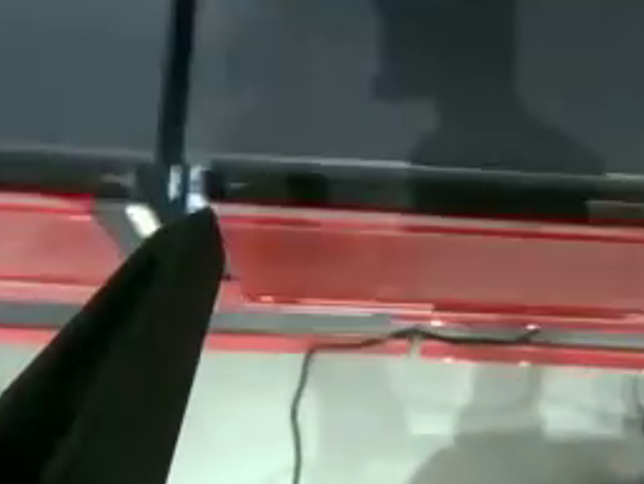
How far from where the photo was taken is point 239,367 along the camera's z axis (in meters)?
1.082

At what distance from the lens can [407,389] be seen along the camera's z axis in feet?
3.428

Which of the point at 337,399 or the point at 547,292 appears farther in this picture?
the point at 337,399

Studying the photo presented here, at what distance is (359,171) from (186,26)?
0.055m

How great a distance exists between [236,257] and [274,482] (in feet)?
3.013

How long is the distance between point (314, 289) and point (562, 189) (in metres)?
0.070

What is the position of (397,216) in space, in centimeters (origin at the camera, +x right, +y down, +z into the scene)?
(1.8, -0.6, 18.8)

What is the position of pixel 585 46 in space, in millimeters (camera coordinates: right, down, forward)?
(60, -45, 183)

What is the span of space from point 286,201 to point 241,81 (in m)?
0.029

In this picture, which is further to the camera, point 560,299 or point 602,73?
point 560,299

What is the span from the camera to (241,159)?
193 millimetres

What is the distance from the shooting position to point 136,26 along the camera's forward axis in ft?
0.664

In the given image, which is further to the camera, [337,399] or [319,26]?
[337,399]

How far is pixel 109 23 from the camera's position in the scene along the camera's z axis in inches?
8.00

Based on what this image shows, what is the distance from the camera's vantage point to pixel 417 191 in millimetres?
189

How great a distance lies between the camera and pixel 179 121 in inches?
7.99

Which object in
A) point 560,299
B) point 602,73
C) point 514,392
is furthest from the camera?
point 514,392

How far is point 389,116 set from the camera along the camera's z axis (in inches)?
7.42

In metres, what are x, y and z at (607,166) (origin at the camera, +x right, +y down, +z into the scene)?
(0.064, -0.017, 0.177)

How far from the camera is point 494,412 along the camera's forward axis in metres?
1.022

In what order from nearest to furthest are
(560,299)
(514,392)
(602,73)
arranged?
1. (602,73)
2. (560,299)
3. (514,392)

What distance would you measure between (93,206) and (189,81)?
0.036 meters
